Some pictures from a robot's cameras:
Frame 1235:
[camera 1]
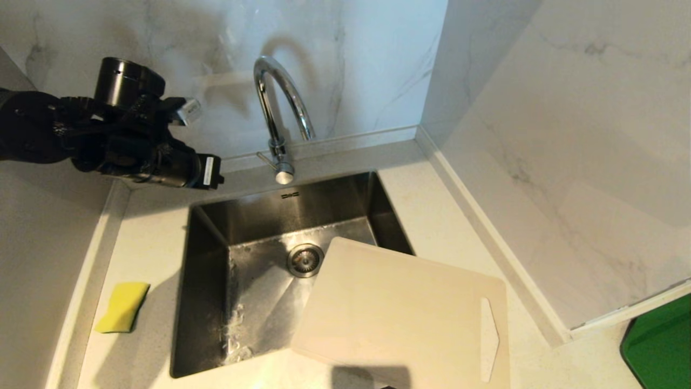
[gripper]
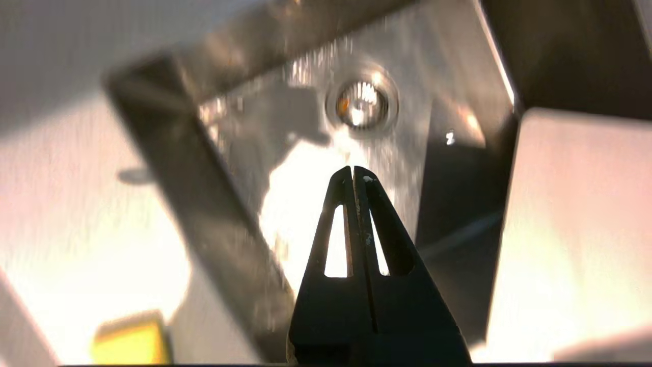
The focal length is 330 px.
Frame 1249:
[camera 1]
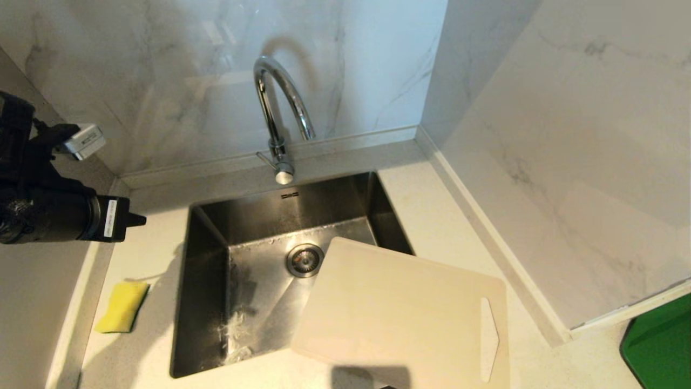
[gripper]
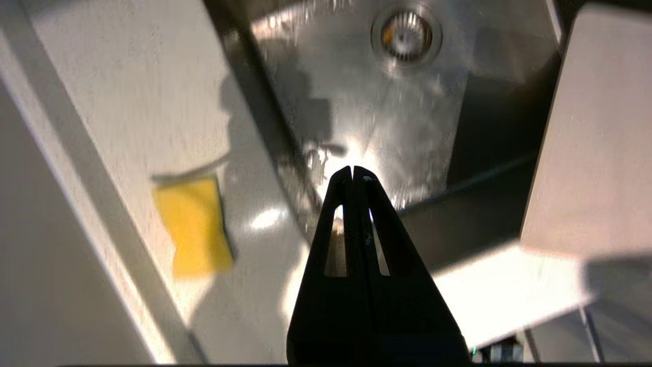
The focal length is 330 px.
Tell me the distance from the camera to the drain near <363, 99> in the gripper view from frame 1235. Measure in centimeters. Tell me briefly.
50.6 centimetres.
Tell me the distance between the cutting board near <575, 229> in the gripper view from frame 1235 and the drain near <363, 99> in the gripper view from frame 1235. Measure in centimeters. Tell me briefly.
Somewhere around 31.7 centimetres.
